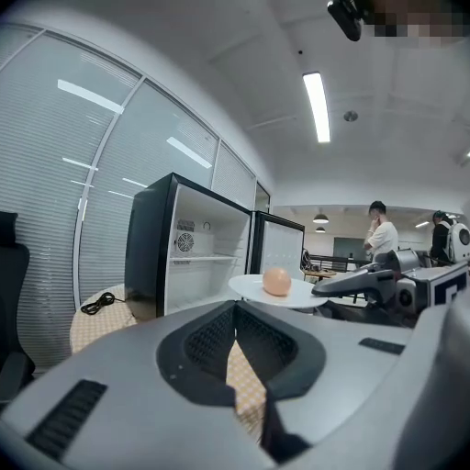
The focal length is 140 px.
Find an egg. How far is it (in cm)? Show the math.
Position in the image: (276, 281)
Edges: (262, 282), (291, 282)
Span in pixels = 291 - 262 = 29 px
True span ≈ 4.3 cm
Depth = focal length * true span / span in pixels = 140 * 4.3 / 29 = 20.8 cm
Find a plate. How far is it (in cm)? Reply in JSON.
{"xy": [251, 287], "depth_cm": 20.5}
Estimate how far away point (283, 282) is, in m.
0.19
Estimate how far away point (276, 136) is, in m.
2.58
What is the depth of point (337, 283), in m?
0.15
